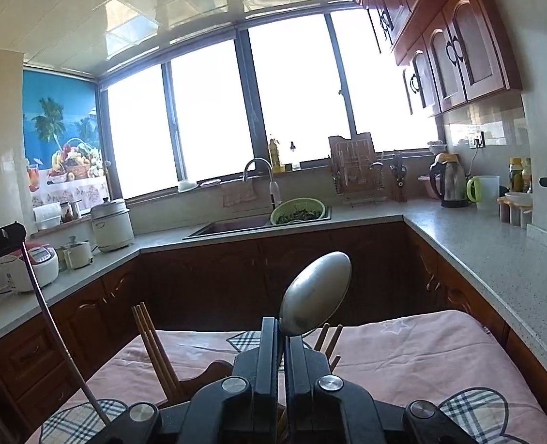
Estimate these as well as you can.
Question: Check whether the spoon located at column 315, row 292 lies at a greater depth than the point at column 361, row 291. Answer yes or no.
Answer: No.

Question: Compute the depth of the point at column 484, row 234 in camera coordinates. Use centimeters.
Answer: The point at column 484, row 234 sits about 81.0 centimeters away.

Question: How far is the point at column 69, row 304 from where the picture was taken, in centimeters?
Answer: Its depth is about 104.3 centimeters.

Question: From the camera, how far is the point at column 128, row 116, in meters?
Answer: It's roughly 2.281 meters from the lens.

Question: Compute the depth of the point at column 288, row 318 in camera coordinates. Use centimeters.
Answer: Close to 10.4 centimeters.

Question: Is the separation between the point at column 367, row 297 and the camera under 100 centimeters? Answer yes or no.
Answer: No.

